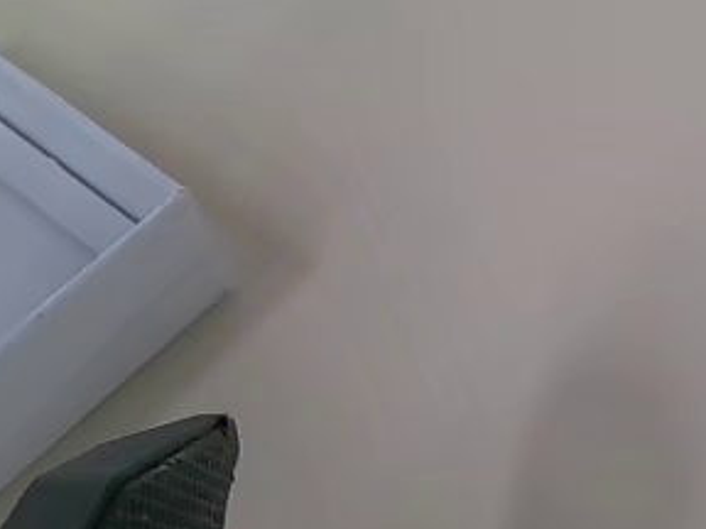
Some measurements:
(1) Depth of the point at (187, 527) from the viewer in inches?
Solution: 3
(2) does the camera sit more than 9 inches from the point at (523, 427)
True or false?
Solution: False
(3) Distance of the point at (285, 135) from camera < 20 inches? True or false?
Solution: True
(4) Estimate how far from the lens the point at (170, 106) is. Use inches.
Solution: 9
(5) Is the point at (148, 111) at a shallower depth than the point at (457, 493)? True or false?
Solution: False
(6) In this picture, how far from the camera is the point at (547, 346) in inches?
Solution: 7
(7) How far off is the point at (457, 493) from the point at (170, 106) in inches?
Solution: 4
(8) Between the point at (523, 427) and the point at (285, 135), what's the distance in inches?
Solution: 3
